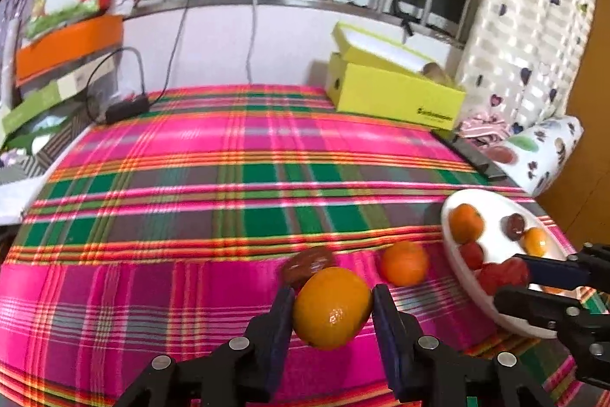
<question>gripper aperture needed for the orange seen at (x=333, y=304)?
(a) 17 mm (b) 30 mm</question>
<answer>b</answer>
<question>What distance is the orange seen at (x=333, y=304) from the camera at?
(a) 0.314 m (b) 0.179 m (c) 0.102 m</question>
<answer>c</answer>
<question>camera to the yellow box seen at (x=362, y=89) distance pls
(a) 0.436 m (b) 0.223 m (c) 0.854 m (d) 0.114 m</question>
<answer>a</answer>
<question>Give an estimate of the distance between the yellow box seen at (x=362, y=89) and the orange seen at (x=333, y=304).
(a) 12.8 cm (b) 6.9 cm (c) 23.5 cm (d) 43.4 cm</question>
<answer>d</answer>
